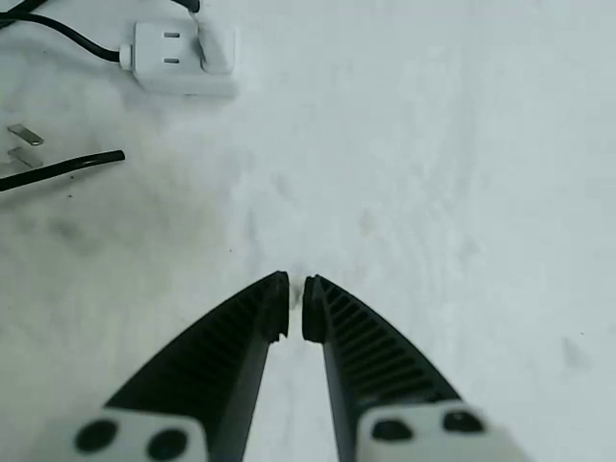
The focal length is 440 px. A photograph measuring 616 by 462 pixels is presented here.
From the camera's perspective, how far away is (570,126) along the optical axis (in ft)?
0.723

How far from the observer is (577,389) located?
21.3 centimetres

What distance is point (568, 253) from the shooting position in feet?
0.710

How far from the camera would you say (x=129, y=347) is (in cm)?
20.7

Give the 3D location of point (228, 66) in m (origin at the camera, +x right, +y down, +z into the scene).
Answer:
(-0.033, -0.070, 0.194)

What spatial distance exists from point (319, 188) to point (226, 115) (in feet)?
0.189

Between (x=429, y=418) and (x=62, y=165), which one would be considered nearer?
(x=429, y=418)

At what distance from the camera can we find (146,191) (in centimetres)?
21.2

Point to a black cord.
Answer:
[67, 166]

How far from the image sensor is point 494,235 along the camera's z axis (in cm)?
21.6

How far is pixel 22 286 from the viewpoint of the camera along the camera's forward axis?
0.682 ft

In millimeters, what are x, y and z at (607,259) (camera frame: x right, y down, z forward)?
(151, 17, 217)

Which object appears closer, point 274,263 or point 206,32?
point 206,32

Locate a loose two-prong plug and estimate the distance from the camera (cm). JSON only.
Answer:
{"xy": [27, 135], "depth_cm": 20.7}

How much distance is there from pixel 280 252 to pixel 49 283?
0.110m

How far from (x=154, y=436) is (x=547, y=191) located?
213 mm

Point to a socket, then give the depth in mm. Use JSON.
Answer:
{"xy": [168, 52], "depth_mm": 196}

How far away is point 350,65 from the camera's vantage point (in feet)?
0.717

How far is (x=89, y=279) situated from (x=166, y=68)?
10.5cm

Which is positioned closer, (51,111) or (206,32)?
(206,32)
